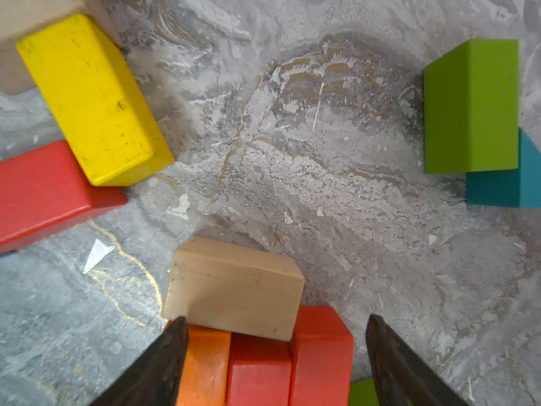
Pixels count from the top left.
Operator: Can you measure pixel column 161, row 199 to pixel column 88, row 47 (cm)?
Robot: 6.6 centimetres
Operator: closer to camera: pixel column 502, row 332 or pixel column 88, row 47?
Robot: pixel column 88, row 47
Operator: Can you tell me whether pixel column 100, row 150 or pixel column 129, row 328 is closer to the camera?
Robot: pixel column 100, row 150
Operator: Is pixel column 161, row 199 nearer than 5.3 centimetres to the camera or not? Yes or no?
Robot: no
